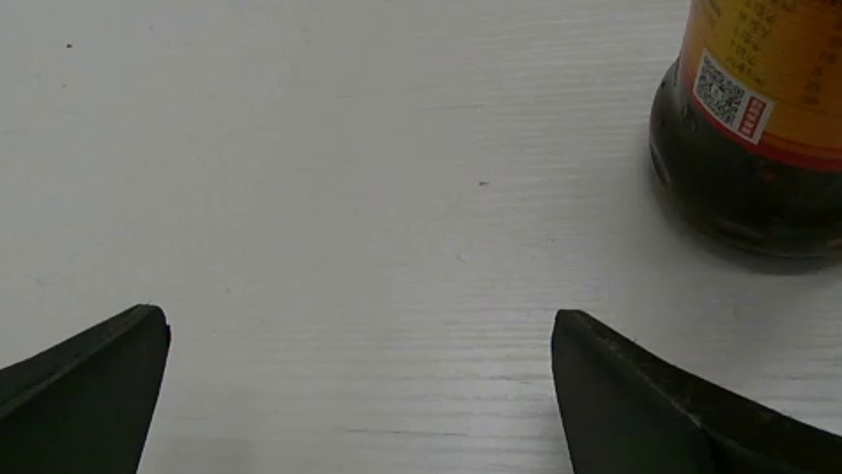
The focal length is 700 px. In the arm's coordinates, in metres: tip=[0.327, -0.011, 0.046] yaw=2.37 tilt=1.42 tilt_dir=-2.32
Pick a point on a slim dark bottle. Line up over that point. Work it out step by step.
Slim dark bottle: pixel (807, 105)
Where the gripper would land: (388, 384)
Gap right in the image ≈ 0.091 m
Gap up in the image ≈ 0.027 m
Image right, in the arm's axes = (cos(yaw), sin(yaw)) = (cos(2.37), sin(2.37)) = (-0.717, 0.697)
Image up, in the arm's axes = (-sin(yaw), cos(yaw)) = (-0.697, -0.717)
Move = gap right × image right + gap up × image up = 0.091 × (-0.717, 0.697) + 0.027 × (-0.697, -0.717) = (-0.084, 0.044) m
Goal = tip + move = (0.327, -0.011) + (-0.084, 0.044) = (0.243, 0.033) m
Length of the move = √((-0.084)² + 0.044²) = 0.095 m
Lined up already (within 0.02 m)? 0.095 ≥ 0.02, so no
